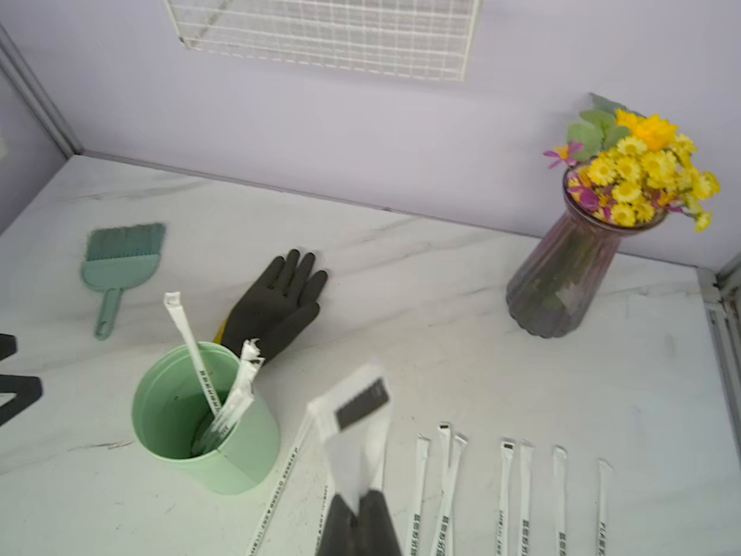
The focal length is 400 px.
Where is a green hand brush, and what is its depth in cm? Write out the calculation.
Location: (121, 261)
Edge pixels: (105, 339), (128, 226)
Size in the image = √((128 − 105)² + (339 − 226)²) = 115 px
Actual size ≈ 18.5 cm
Depth = focal length × actual size / size in the image = 400 × 18.5 / 115 = 64.3 cm
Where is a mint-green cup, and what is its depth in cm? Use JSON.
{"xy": [173, 417], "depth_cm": 41.8}
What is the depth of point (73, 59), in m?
0.651
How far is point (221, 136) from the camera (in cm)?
68.5
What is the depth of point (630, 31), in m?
0.416
